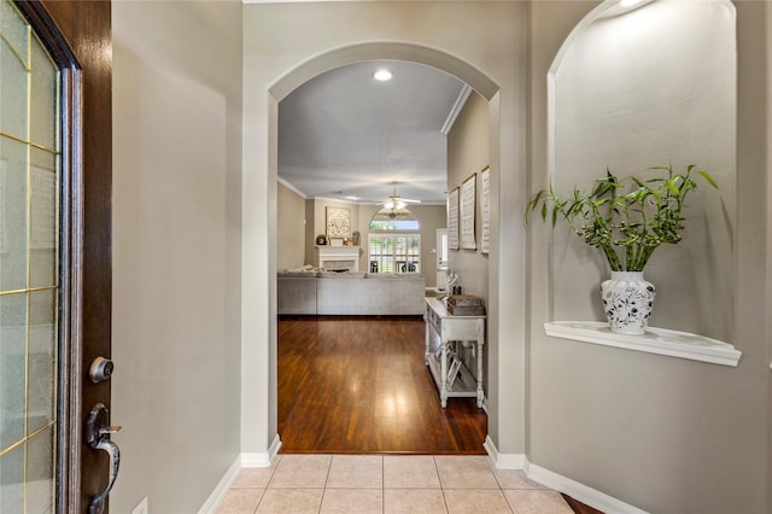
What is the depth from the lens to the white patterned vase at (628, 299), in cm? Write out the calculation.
Edge pixels: (628, 271), (628, 334)
Actual span across the view ≈ 31.6 cm
Span in pixels = 334 - 271 = 63 px
Focal length ≈ 350 px
Depth = focal length · actual span / span in pixels = 350 · 31.6 / 63 = 175.6 cm
